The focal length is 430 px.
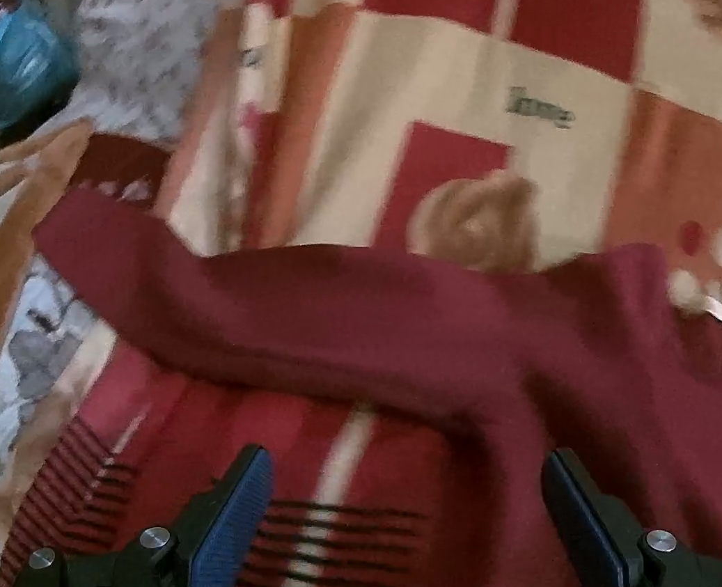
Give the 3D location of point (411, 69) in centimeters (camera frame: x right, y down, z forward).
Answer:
(3.8, -19.5, 33.2)

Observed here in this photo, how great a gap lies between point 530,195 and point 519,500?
25.0cm

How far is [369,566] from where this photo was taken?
0.154 metres

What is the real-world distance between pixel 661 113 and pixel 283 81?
33.7 centimetres

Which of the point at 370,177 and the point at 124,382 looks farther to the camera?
the point at 370,177

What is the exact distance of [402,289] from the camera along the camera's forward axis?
27.7 cm

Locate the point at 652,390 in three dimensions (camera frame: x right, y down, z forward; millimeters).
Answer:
(151, 47, 181)

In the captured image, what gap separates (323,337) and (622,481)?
178 mm

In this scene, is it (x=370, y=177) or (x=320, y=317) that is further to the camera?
(x=370, y=177)

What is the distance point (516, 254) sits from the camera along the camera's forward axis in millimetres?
323

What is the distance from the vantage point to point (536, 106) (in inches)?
12.52

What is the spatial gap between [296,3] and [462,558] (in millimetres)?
456

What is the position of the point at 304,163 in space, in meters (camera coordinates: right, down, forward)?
(-0.048, -0.108, 0.344)

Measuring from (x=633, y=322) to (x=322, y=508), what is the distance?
0.206 m

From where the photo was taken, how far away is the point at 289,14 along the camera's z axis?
1.156 feet

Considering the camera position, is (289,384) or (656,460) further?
(289,384)

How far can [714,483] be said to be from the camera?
0.136m

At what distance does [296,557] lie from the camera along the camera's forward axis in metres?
0.159

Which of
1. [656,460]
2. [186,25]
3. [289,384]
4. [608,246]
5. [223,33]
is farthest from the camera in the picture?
[186,25]

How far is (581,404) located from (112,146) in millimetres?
476

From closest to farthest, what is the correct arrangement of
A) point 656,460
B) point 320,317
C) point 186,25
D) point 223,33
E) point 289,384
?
point 656,460 < point 289,384 < point 320,317 < point 223,33 < point 186,25

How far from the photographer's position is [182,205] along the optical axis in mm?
347

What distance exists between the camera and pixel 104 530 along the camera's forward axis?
174 millimetres
